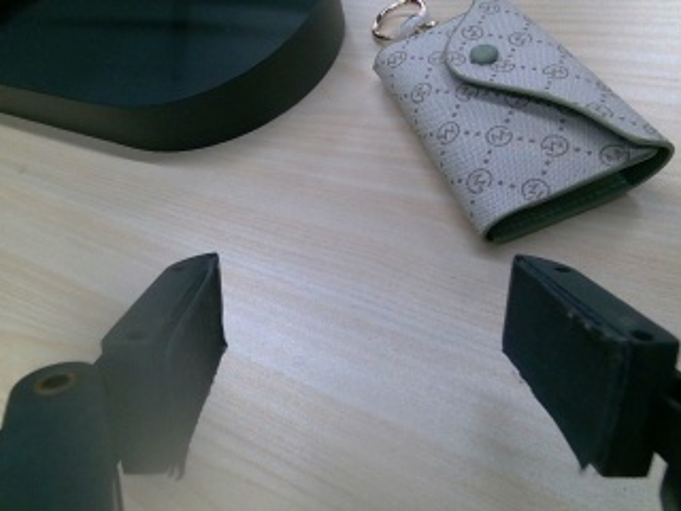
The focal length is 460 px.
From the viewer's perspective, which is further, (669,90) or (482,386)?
(669,90)

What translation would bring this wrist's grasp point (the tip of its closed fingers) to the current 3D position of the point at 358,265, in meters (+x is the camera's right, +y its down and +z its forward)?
(0.002, -0.005, 0.055)

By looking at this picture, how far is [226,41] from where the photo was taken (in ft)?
0.837

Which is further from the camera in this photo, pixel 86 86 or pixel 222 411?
pixel 86 86

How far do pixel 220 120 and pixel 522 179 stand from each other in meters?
0.130

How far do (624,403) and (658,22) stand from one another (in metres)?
0.202

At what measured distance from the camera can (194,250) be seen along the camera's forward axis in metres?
0.187

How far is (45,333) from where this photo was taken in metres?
0.179

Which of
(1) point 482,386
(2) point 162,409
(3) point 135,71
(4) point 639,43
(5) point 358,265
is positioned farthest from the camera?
(3) point 135,71

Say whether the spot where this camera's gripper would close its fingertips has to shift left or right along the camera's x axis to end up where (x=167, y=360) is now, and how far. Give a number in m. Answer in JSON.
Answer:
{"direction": "left", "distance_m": 0.030}

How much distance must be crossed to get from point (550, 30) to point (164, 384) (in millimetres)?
224

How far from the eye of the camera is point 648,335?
0.069 meters

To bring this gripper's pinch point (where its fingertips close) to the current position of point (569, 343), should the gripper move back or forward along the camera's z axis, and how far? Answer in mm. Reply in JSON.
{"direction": "back", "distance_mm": 34}

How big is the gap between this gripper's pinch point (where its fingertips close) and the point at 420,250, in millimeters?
60

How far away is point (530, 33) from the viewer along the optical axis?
17.9cm

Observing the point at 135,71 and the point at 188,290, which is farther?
the point at 135,71

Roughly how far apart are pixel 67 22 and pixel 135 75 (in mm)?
109

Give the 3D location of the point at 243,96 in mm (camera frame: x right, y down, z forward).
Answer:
(-43, -69, 200)

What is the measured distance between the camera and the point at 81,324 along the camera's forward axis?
0.583ft

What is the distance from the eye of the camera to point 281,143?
208mm

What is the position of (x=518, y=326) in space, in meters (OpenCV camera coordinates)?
(0.037, 0.015, 0.097)

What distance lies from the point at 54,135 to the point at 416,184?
0.203 meters

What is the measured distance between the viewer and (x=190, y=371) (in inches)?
3.09

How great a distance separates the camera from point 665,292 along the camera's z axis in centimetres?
14.3

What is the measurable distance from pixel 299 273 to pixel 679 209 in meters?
0.130

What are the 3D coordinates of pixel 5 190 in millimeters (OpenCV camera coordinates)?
(-175, -34, 232)

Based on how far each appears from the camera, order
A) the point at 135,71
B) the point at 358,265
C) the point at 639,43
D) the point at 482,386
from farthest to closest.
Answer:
the point at 135,71, the point at 639,43, the point at 358,265, the point at 482,386
